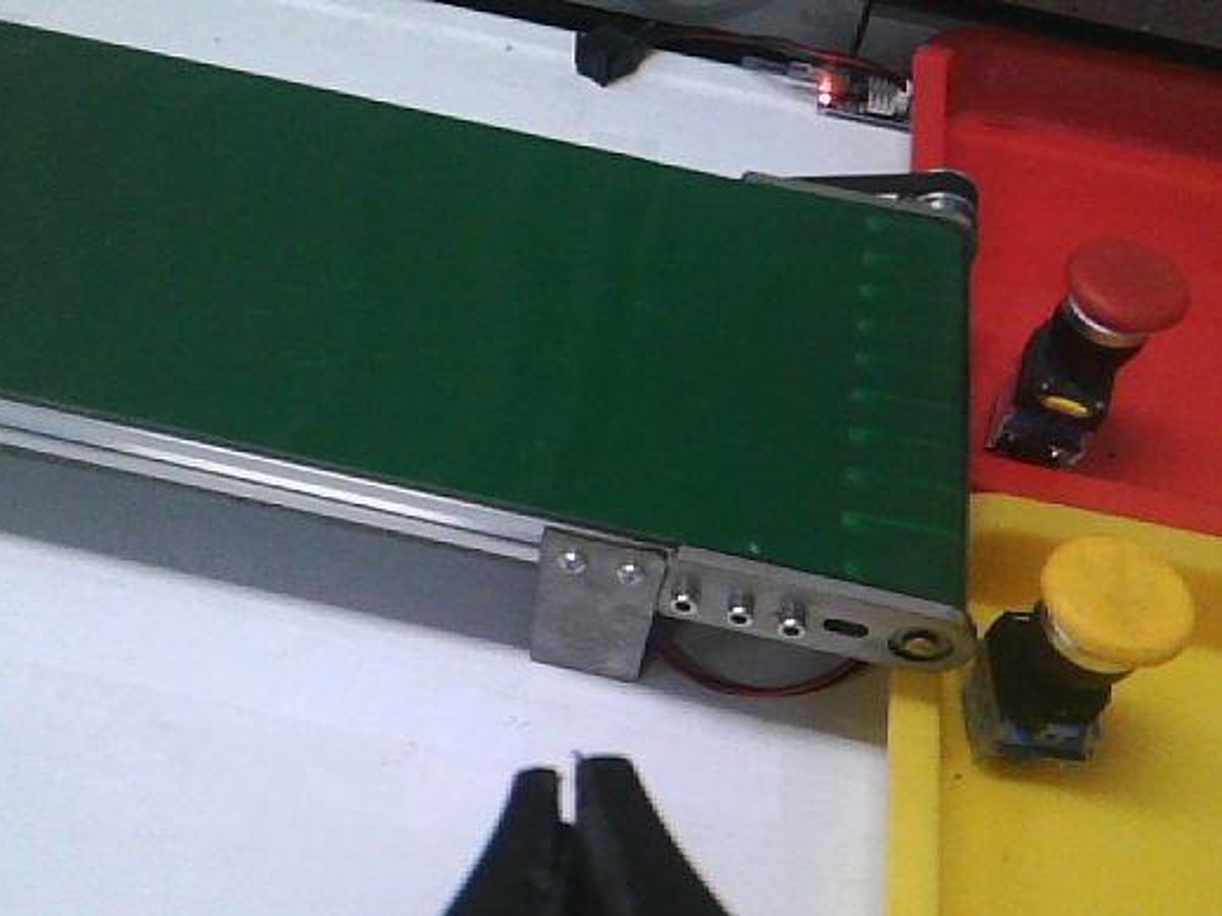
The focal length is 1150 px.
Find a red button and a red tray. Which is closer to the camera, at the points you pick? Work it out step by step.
Red button: pixel (1126, 283), depth ~ 36.1 cm
Red tray: pixel (1084, 142), depth ~ 51.8 cm
Depths: 36.1 < 51.8
Closer: red button
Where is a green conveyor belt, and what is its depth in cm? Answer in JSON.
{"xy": [505, 319], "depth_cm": 34.1}
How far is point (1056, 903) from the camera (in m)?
0.32
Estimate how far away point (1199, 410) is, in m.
0.44
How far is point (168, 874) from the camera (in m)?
0.31
